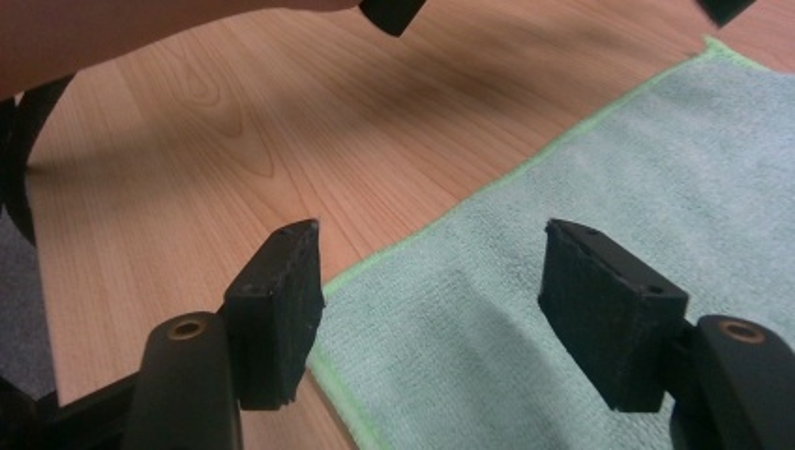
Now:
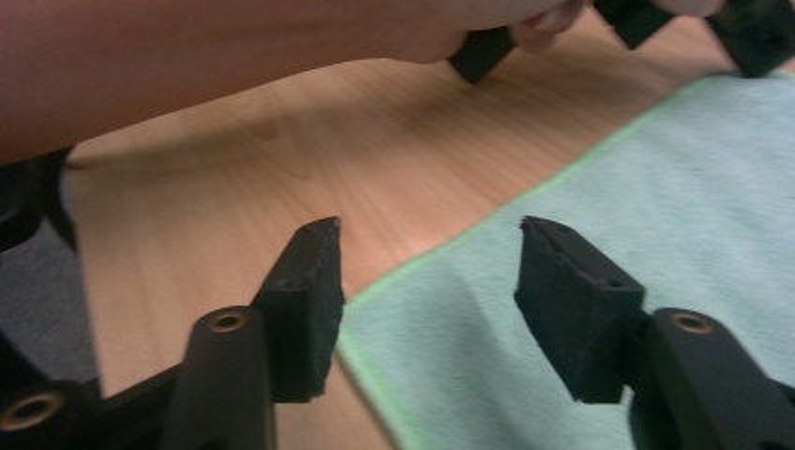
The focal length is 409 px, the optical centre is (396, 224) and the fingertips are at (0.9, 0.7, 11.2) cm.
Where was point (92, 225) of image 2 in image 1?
[53, 227]
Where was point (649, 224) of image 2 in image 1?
[607, 214]
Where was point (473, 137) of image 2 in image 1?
[437, 132]
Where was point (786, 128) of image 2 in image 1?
[739, 118]
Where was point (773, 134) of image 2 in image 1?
[729, 124]
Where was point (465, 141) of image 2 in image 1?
[430, 136]
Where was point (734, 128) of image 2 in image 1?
[693, 119]
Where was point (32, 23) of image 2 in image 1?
out of view
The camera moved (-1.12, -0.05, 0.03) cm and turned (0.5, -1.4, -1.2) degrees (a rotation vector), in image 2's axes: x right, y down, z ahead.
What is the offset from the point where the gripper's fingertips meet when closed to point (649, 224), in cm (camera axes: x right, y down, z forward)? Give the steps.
In image 1: (607, 214)
Lens distortion: small
With the camera's turn undone = (607, 214) rotated by (-0.5, 1.4, 1.2) degrees = (620, 222)
Parallax in x = 620 - 649 = -29 px
Pixels from centre = 620 - 396 = 224 px
Depth = (focal length * move right - pixels from centre * move ahead) / parallax = (409 * (-1.12) - 224 * 0.03) / (-29) = (-458.08 - 6.72) / (-29) = -464.8 / (-29) = 16.0 cm
Right of the camera = (x - centre x) * depth / focal length = (649 - 396) * 16.0 / 409 = 9.9 cm
Down from the camera = (y - centre y) * depth / focal length = (224 - 224) * 16.0 / 409 = 0.0 cm
From the fingertips = (right, down, depth) - fingertips = (9.9, 0.0, 16.0) - (0.9, 0.7, 11.2) = (9.0, -0.7, 4.8) cm
Between the fingers? no
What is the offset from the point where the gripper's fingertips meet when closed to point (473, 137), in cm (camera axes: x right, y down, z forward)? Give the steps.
In image 1: (437, 132)
Lens distortion: small
With the camera's turn undone = (437, 132) rotated by (-0.5, 1.4, 1.2) degrees = (449, 136)
Parallax in x = 449 - 473 = -24 px
Pixels from centre = 449 - 396 = 53 px
Depth = (focal length * move right - pixels from centre * move ahead) / parallax = (409 * (-1.12) - 53 * 0.03) / (-24) = (-458.08 - 1.59) / (-24) = -459.67 / (-24) = 19.2 cm
Right of the camera = (x - centre x) * depth / focal length = (473 - 396) * 19.2 / 409 = 3.6 cm
Down from the camera = (y - centre y) * depth / focal length = (137 - 224) * 19.2 / 409 = -4.1 cm
From the fingertips = (right, down, depth) - fingertips = (3.6, -4.1, 19.2) - (0.9, 0.7, 11.2) = (2.7, -4.8, 8.0) cm
Between the fingers? no
